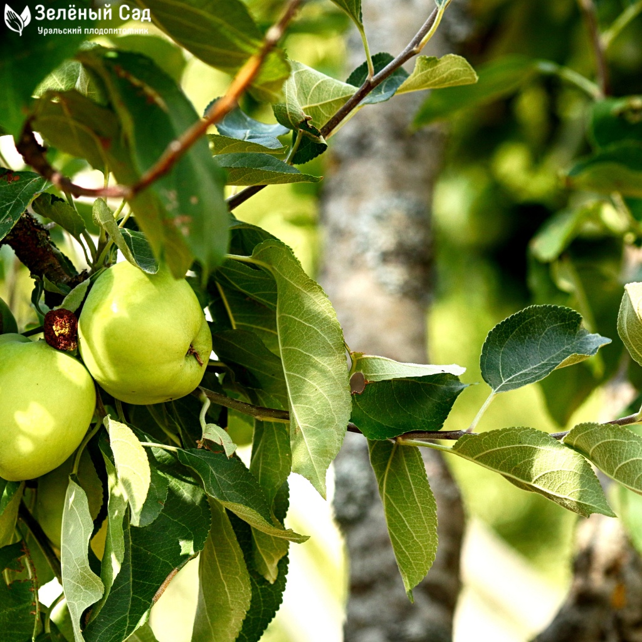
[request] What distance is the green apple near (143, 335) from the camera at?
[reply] 0.480 m
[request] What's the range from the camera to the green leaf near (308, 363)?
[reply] 0.497 m
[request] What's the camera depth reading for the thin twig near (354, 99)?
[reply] 0.538 m
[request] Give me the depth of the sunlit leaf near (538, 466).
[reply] 0.502 m
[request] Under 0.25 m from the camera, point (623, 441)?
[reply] no
